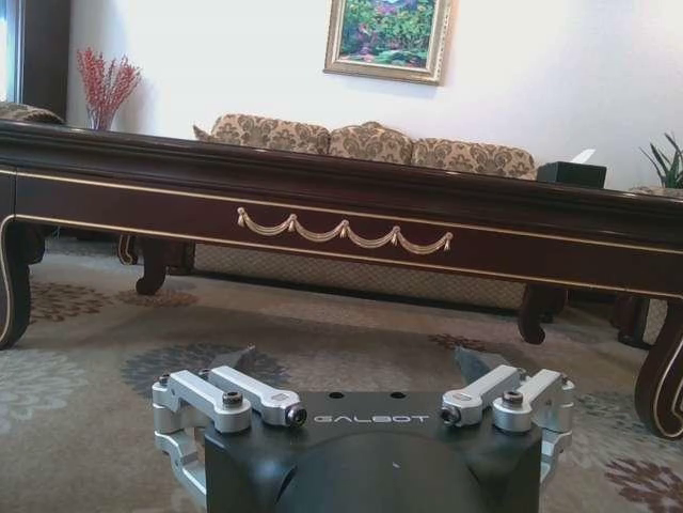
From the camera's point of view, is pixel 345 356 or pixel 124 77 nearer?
pixel 345 356

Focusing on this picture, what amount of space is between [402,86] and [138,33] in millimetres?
1865

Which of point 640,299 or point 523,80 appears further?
point 523,80

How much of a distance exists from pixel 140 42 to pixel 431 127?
210.1 centimetres

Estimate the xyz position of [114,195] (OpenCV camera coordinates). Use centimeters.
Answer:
(-47.5, -13.8, 89.0)

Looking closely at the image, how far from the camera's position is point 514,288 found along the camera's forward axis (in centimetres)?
198.1

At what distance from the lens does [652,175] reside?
9.158 feet

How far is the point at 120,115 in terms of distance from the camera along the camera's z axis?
9.646 ft

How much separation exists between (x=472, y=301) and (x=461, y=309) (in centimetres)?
9.5

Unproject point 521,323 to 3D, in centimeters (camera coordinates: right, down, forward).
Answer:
(70.9, 24.5, 160.3)

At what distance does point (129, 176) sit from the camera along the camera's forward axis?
0.882m

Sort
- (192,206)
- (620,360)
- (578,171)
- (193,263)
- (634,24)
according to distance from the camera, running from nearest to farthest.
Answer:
1. (192,206)
2. (578,171)
3. (620,360)
4. (193,263)
5. (634,24)

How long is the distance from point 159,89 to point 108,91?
1.065 feet

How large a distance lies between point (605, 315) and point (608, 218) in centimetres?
190.3

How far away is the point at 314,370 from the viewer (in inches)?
41.67

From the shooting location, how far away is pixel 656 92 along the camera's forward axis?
2.751m

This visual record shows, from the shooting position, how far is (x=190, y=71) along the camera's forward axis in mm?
2886

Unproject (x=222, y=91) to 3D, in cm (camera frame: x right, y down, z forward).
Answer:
(-79.3, -116.7, 289.3)

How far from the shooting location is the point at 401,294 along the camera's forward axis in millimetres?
2034

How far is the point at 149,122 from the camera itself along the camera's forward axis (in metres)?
2.937

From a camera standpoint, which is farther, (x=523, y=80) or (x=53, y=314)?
(x=523, y=80)

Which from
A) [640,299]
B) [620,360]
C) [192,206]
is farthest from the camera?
[640,299]

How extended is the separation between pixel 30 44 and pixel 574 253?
3209 mm
